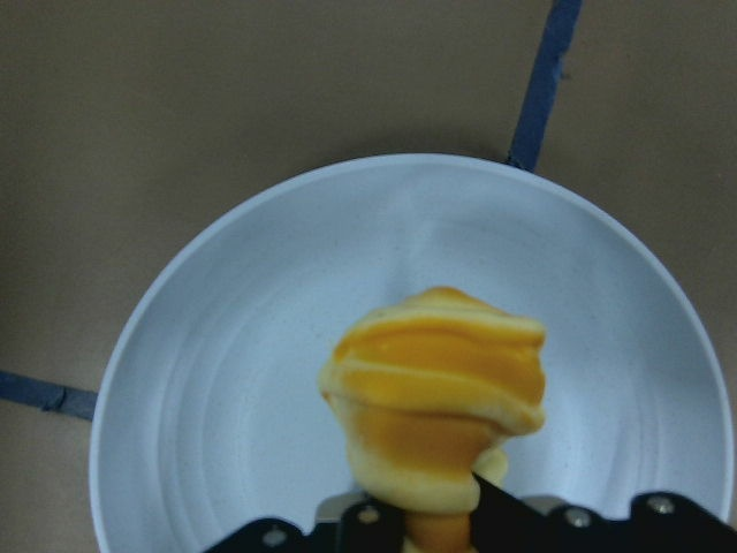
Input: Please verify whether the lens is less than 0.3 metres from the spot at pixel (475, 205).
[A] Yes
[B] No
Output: A
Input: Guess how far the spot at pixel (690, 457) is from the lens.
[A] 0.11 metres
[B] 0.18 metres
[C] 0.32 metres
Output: B
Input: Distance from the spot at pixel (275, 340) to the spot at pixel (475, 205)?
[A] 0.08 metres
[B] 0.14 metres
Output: A
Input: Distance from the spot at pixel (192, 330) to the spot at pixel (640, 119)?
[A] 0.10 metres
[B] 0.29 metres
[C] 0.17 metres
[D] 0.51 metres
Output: C
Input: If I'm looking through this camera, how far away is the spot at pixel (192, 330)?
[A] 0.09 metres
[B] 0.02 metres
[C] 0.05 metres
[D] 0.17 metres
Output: D
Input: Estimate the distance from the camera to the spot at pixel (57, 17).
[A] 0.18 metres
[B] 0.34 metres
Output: A
